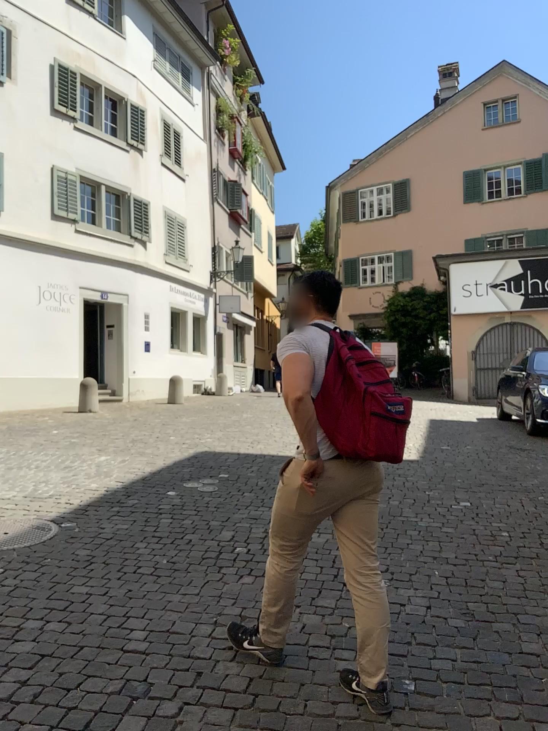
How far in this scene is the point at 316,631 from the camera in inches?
117

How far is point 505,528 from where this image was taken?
4.49 metres

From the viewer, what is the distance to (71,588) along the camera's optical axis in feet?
11.4

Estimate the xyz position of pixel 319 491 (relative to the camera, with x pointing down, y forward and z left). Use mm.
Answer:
(502, 2393, -175)

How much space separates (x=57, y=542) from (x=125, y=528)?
50 cm

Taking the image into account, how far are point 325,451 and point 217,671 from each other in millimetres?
1115

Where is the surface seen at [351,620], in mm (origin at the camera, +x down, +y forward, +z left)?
(1320, 3137, -391)

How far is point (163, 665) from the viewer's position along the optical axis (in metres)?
2.67

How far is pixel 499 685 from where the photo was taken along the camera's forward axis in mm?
2502

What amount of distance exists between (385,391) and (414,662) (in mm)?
1265

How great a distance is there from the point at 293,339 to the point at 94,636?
177 centimetres

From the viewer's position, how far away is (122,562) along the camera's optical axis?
3.85 m

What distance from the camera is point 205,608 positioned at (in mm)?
3223

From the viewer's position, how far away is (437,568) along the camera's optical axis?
12.3 feet

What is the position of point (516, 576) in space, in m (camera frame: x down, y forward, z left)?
(1.27, 3.61, -1.43)

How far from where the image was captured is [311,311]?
2473mm
